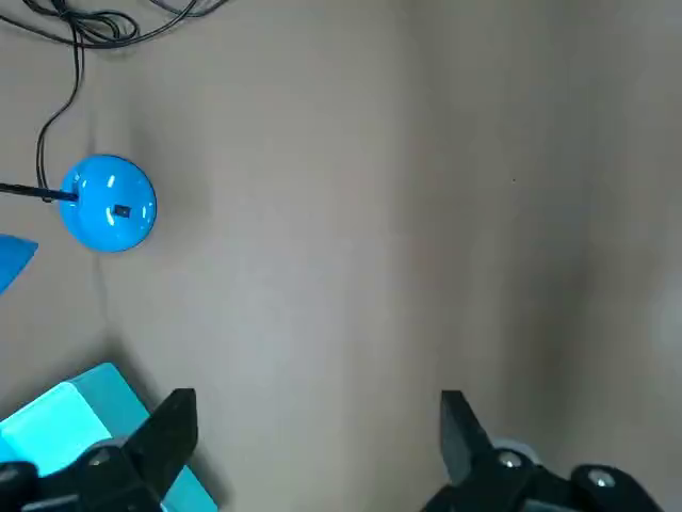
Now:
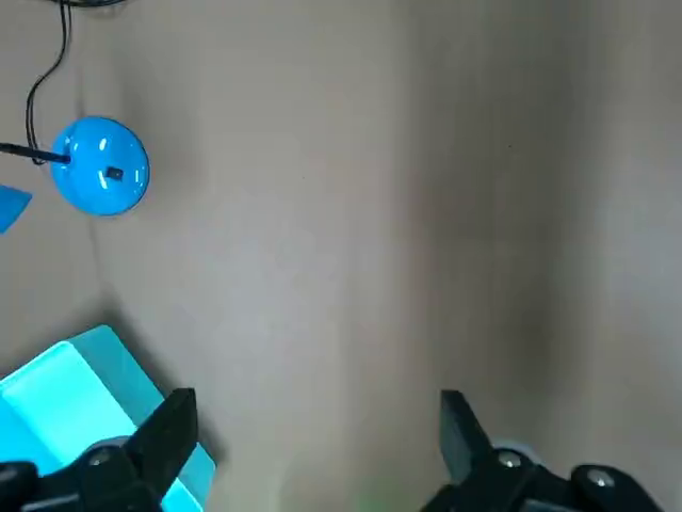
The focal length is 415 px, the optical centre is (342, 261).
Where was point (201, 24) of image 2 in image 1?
[211, 64]
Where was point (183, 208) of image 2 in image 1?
[190, 245]
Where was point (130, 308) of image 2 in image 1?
[134, 346]
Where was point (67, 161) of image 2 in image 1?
[75, 199]
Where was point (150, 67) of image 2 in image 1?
[160, 106]
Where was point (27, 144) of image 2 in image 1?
[36, 183]
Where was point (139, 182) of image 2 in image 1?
[146, 219]
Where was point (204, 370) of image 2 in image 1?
[208, 409]
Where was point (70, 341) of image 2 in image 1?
[72, 382]
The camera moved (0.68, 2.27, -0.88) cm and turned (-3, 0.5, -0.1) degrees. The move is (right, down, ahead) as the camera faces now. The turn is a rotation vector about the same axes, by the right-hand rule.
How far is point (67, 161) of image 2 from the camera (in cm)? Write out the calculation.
Match in image 1: (75, 199)
Lens distortion: small
Corrected for the turn = (75, 199) rotated by (3, -0.5, 0.1) degrees = (67, 176)
Shift in y = 176 - 161 = 15 px
Pixels from centre = 176 - 261 = -85 px
Depth = (focal length * move down - pixels from centre * move ahead) / shift = (415 * 2.27 - (-85) * (-0.88)) / 15 = (942.05 - 74.8) / 15 = 867.25 / 15 = 57.8 cm
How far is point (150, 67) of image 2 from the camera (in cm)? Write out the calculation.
Match in image 1: (160, 106)
Lens distortion: small
Corrected for the turn = (160, 106) rotated by (3, -0.5, 0.1) degrees = (152, 80)
Shift in y = 80 - 67 = 13 px
Pixels from centre = 80 - 261 = -181 px
Depth = (focal length * move down - pixels from centre * move ahead) / shift = (415 * 2.27 - (-181) * (-0.88)) / 13 = (942.05 - 159.28) / 13 = 782.77 / 13 = 60.2 cm
